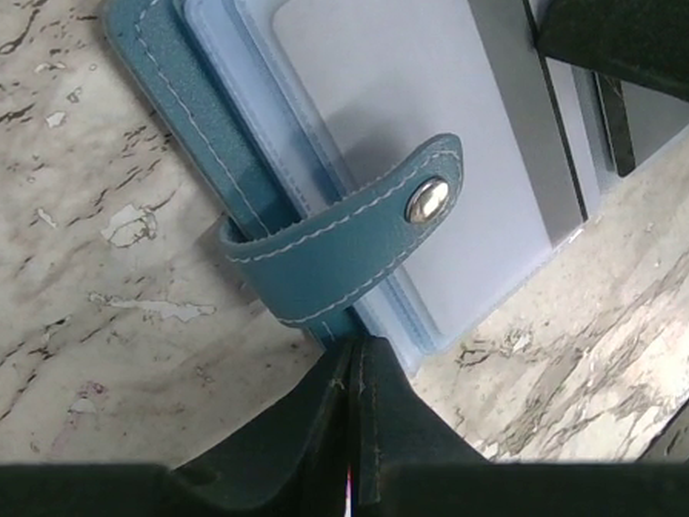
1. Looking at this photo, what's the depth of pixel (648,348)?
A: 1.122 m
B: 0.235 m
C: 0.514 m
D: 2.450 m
B
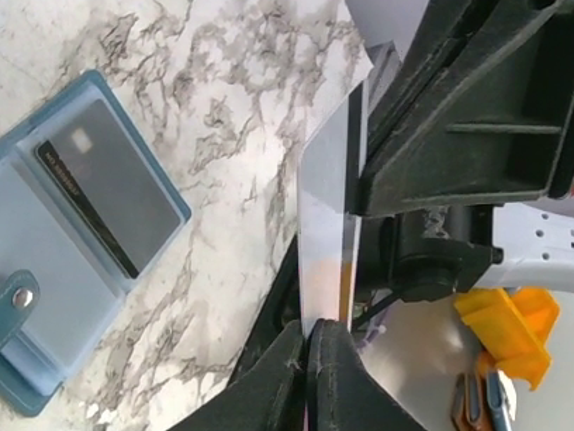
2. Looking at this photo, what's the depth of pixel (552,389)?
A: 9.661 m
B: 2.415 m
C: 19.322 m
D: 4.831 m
B
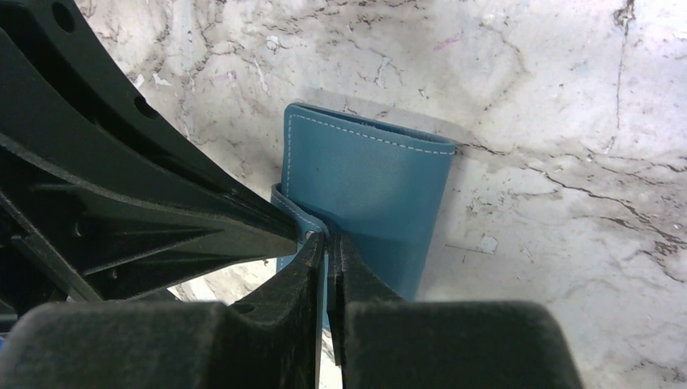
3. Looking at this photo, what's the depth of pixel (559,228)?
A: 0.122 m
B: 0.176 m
A
